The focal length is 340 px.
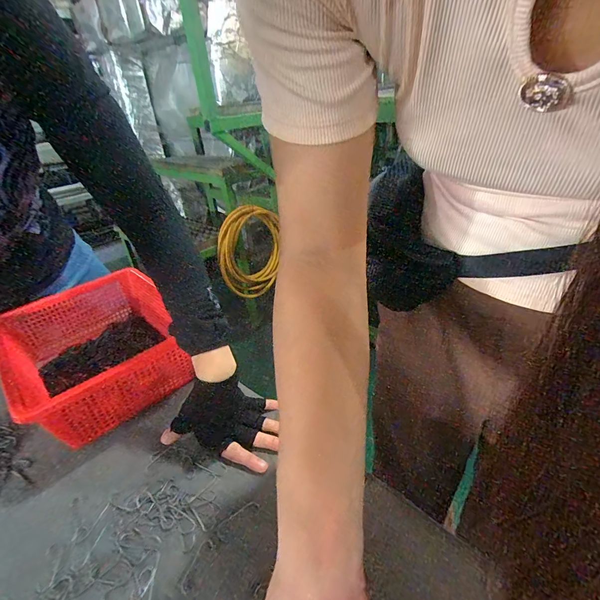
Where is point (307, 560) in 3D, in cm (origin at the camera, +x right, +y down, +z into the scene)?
(0.4, 14.1, 18.3)

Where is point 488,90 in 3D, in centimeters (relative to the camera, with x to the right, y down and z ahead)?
(9.8, -10.9, 17.6)

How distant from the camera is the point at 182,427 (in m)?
0.429

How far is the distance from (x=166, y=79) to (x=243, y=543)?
8.576ft

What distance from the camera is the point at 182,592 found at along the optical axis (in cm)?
29.9

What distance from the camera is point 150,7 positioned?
1432mm

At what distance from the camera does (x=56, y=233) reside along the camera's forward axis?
23.88 inches

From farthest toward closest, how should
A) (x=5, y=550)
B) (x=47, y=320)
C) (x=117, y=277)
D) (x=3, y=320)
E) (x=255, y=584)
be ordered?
(x=117, y=277), (x=47, y=320), (x=3, y=320), (x=5, y=550), (x=255, y=584)

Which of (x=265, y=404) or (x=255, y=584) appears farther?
(x=265, y=404)

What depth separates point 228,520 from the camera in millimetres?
347

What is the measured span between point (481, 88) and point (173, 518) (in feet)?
1.461

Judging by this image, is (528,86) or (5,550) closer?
(528,86)

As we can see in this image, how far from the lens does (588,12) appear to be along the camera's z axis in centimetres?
14.2

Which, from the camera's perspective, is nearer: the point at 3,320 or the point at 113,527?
the point at 113,527

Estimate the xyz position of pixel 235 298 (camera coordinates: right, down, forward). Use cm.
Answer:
(-28.0, -0.5, 146.9)

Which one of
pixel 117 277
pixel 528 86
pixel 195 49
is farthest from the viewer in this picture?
pixel 195 49

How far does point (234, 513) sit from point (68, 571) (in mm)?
157

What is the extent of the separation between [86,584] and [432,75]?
1.577ft

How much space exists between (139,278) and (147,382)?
0.293 meters

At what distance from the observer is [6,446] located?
1.473 feet

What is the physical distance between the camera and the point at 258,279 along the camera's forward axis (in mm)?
1542

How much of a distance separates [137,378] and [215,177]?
171.3cm

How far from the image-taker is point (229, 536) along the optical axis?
333mm
